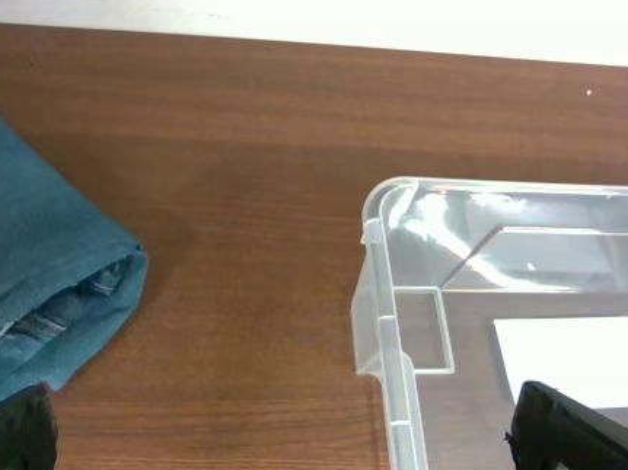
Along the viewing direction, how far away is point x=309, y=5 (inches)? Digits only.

19.9

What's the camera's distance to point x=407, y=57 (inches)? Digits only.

21.6

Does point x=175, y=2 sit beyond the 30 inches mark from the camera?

no

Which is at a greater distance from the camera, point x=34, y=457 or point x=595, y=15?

point x=595, y=15

